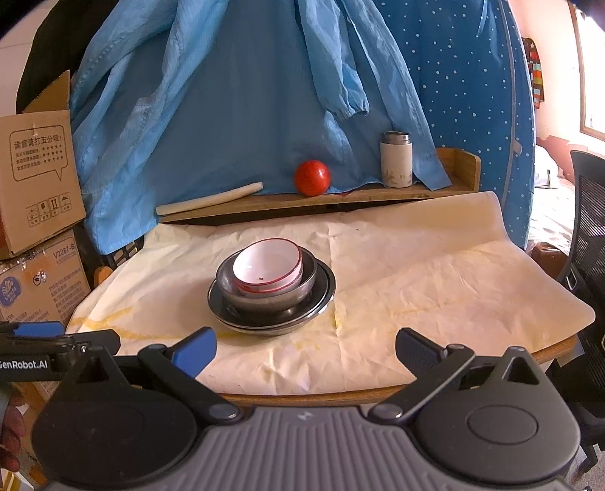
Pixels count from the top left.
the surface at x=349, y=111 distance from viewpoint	403 mm
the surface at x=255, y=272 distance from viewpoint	332 mm
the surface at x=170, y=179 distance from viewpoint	532 mm
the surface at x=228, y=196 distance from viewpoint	551 mm
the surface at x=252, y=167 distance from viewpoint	566 mm
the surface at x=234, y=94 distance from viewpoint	480 mm
